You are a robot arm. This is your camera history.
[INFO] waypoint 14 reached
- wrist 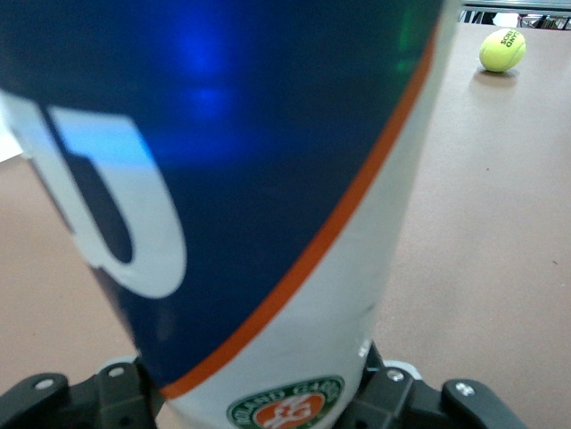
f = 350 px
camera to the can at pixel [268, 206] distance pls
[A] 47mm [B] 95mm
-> [A]
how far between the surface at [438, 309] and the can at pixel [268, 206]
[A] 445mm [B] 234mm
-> [B]
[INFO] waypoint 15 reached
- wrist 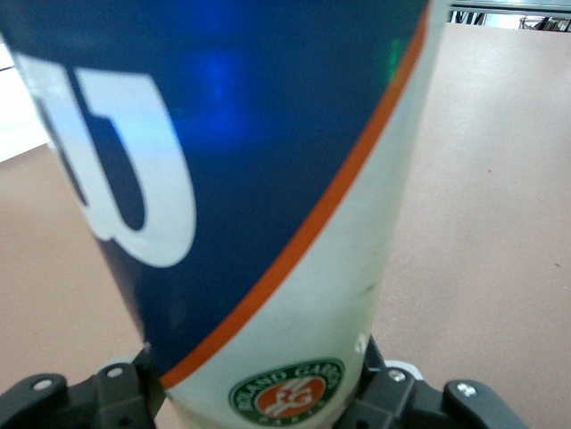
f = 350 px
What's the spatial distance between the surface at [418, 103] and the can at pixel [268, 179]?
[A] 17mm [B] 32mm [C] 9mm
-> [B]
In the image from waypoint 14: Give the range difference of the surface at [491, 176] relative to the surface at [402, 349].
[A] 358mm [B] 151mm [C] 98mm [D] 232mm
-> [B]
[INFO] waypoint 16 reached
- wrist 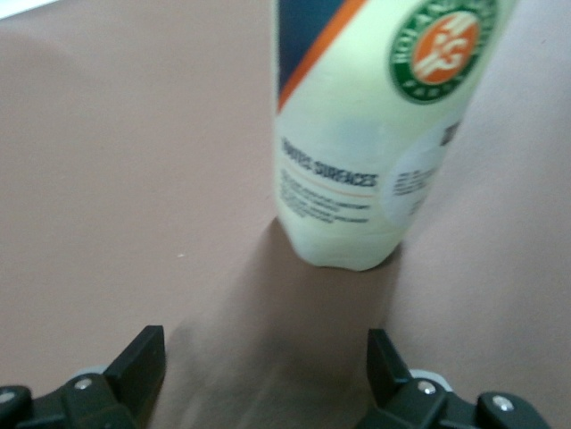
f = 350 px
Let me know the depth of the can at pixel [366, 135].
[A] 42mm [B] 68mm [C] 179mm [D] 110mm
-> [D]
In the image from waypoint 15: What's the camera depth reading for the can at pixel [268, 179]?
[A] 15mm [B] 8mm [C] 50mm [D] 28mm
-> [C]
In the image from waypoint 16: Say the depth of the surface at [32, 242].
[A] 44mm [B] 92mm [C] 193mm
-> [C]
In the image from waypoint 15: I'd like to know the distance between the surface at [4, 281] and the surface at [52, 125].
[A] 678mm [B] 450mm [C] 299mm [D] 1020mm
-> [C]
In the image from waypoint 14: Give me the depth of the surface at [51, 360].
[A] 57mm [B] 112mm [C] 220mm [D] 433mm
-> [C]
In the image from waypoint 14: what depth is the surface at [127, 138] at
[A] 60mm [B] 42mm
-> [B]
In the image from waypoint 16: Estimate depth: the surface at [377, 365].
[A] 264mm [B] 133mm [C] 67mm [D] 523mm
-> [B]
